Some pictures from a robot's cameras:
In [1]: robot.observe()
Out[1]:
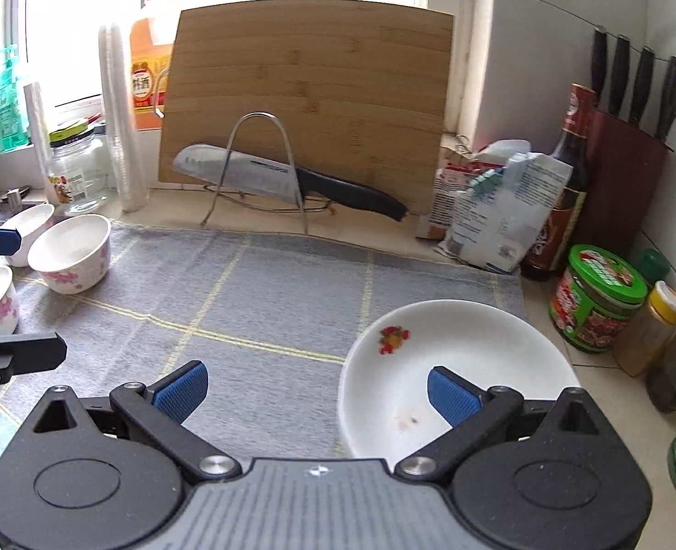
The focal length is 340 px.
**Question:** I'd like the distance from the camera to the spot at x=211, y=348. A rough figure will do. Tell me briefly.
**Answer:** 27 cm from the camera.

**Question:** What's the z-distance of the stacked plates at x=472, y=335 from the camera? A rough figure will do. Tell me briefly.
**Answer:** Maybe 26 cm.

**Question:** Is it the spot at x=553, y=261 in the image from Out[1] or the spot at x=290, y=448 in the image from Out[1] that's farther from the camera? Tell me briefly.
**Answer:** Farther: the spot at x=553, y=261 in the image from Out[1]

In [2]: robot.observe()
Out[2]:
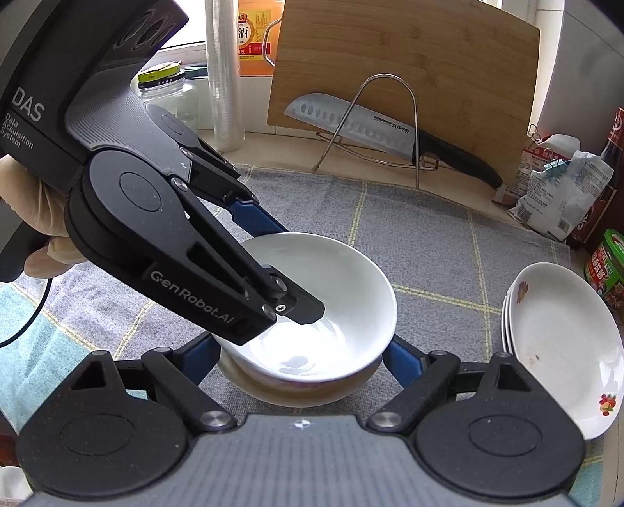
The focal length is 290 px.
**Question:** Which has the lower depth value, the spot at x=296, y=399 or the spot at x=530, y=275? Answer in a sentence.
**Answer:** The nearer one is the spot at x=296, y=399.

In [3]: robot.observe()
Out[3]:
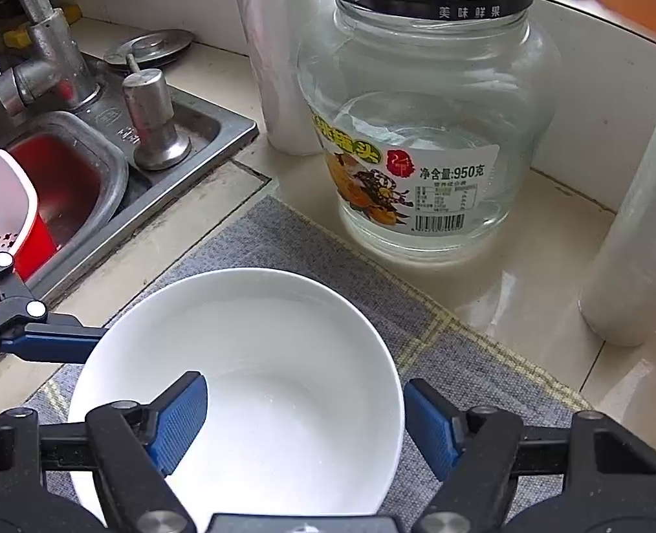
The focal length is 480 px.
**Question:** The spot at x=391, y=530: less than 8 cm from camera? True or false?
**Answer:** true

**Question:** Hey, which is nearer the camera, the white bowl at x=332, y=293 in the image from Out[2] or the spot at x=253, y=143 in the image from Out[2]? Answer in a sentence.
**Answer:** The white bowl at x=332, y=293 in the image from Out[2] is closest.

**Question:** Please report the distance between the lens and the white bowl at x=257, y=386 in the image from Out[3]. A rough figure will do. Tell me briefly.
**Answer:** Somewhere near 17 cm.

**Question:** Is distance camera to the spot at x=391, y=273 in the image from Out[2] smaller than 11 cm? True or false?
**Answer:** false

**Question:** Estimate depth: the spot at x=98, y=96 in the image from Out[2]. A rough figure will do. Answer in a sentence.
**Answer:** I'd estimate 8 cm.

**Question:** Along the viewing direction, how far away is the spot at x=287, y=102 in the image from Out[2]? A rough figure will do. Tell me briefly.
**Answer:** Around 35 cm.

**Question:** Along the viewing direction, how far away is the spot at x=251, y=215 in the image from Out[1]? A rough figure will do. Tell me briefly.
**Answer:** About 45 cm.

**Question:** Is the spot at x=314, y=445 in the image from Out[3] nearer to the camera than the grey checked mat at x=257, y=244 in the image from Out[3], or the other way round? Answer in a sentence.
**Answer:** The spot at x=314, y=445 in the image from Out[3] sits closer.

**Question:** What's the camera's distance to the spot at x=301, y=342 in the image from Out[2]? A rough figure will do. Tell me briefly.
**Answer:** Roughly 16 cm.

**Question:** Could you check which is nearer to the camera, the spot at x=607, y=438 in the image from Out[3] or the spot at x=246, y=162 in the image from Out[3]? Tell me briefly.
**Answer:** The spot at x=607, y=438 in the image from Out[3].

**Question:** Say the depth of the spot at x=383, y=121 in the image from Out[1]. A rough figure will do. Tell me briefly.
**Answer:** Estimated at 36 cm.

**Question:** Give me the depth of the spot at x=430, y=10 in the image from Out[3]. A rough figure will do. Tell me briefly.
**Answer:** Approximately 14 cm.

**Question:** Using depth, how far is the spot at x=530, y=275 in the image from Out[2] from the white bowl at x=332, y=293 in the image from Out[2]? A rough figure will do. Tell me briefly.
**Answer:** Close to 21 cm.

